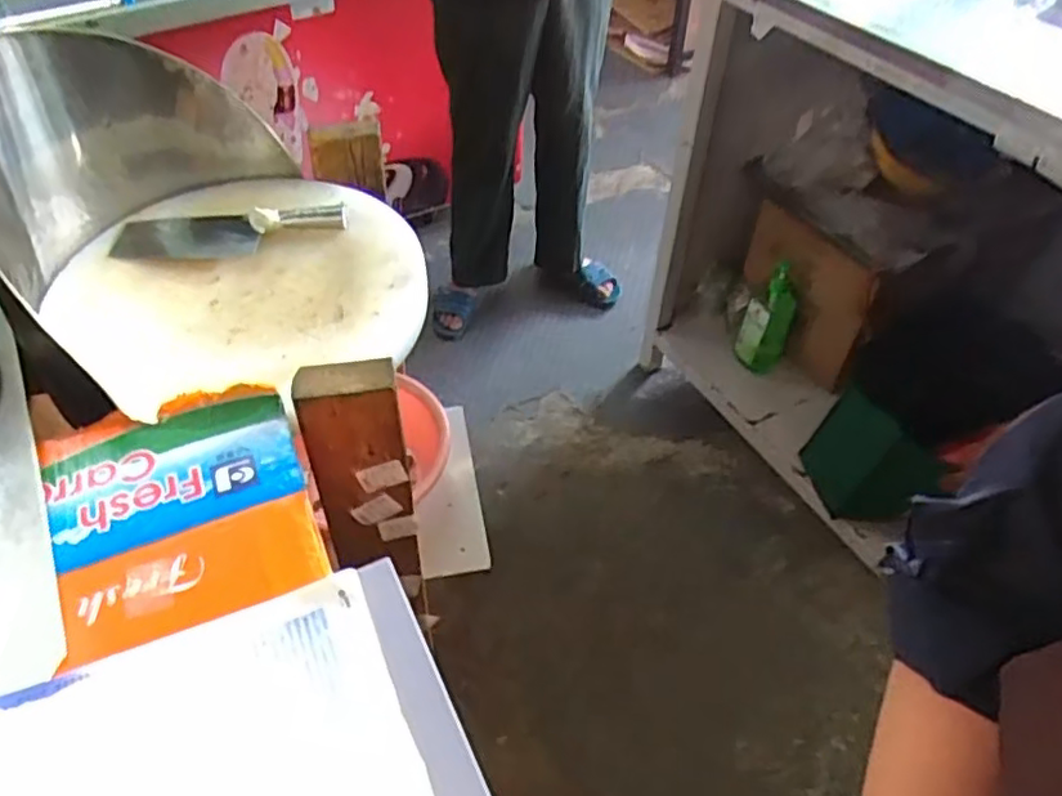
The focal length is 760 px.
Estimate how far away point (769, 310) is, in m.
1.61
